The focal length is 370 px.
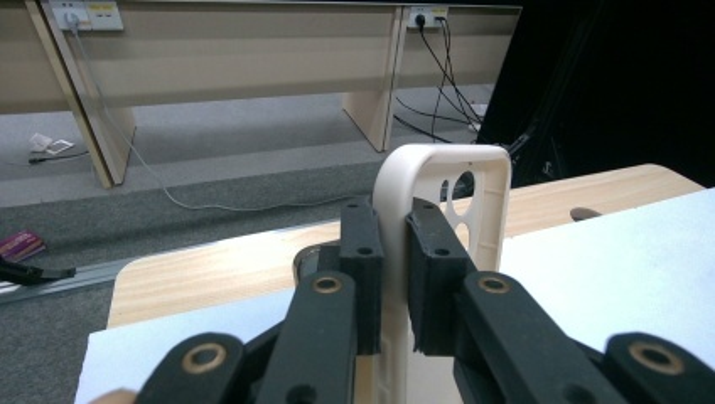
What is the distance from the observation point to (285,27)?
1369mm

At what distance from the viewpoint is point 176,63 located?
4.376 ft

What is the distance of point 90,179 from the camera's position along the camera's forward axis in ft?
5.042

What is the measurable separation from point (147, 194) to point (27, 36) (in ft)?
2.042

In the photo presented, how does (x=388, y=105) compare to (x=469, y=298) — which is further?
(x=388, y=105)

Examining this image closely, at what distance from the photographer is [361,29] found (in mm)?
1451

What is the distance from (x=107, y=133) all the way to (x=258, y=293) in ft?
4.842

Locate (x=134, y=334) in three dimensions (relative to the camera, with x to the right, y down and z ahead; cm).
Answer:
(-17.6, 10.4, 28.6)

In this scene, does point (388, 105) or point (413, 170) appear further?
point (388, 105)

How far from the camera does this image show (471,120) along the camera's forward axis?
6.840 ft

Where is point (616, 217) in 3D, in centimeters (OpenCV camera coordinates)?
(32.0, 1.9, 44.9)

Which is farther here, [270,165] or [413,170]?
[270,165]

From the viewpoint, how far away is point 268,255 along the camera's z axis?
39.1 cm

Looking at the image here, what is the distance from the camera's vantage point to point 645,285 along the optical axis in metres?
0.364

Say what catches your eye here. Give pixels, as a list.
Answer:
- case (442, 202)

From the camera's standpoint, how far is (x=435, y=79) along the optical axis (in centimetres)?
167.6

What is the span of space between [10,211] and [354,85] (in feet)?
4.636

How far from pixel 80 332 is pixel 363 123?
1469 millimetres
